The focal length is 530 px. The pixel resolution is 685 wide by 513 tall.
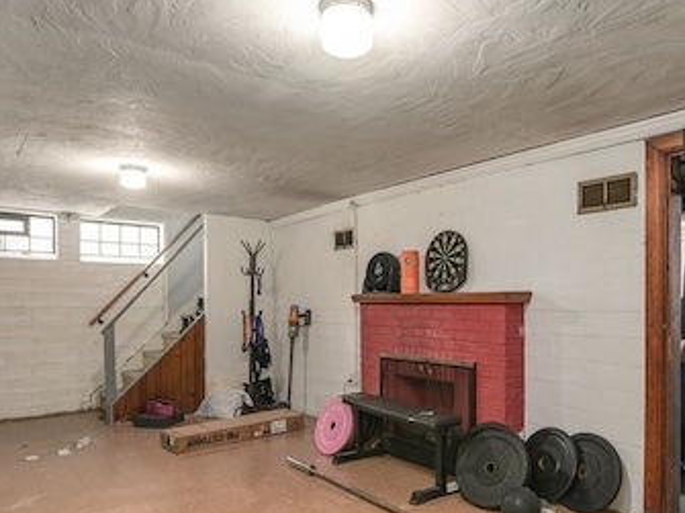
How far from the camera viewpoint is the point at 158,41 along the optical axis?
2.37 m

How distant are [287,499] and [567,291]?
2.37 meters

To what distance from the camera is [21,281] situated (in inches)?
255

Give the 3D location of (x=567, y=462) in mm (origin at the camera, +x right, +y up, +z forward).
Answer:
(1461, -1338, 3193)

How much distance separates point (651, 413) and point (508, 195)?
184 centimetres

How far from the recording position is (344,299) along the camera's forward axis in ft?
18.7

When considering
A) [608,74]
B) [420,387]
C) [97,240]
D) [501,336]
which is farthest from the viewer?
[97,240]

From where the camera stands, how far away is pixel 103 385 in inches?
269

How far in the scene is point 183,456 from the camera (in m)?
4.61

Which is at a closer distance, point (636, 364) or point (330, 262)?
point (636, 364)

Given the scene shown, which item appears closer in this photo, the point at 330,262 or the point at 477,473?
the point at 477,473

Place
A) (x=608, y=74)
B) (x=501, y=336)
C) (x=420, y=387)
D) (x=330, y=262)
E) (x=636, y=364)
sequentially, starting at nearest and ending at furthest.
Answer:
(x=608, y=74)
(x=636, y=364)
(x=501, y=336)
(x=420, y=387)
(x=330, y=262)

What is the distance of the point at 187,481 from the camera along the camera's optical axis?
392 cm

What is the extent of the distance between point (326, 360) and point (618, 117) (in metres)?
3.96

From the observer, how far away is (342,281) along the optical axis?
226 inches

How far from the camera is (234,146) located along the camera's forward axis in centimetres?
384

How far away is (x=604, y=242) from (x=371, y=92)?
1779 millimetres

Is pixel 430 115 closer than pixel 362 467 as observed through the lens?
Yes

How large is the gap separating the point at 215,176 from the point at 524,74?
290 cm

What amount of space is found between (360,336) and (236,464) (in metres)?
1.69

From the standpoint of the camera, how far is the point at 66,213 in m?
6.72

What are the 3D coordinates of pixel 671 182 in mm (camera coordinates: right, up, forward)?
(1993, 436, 3067)

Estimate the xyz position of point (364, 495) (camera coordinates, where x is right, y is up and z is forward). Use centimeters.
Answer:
(16, -160, 339)
